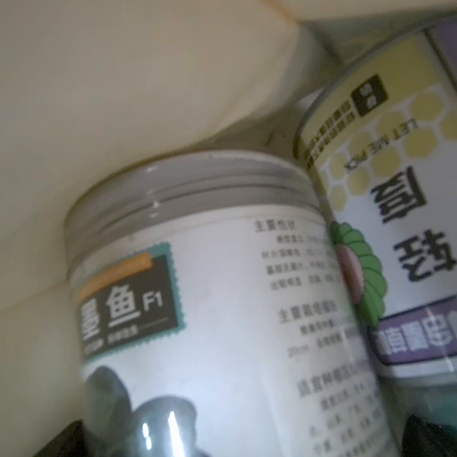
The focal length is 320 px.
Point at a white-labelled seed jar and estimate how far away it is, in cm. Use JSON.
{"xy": [222, 339], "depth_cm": 7.2}
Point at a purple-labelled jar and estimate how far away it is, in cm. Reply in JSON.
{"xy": [446, 215], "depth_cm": 8.0}
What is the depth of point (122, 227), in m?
0.08
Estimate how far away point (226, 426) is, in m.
0.07
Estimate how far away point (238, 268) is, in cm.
7.6
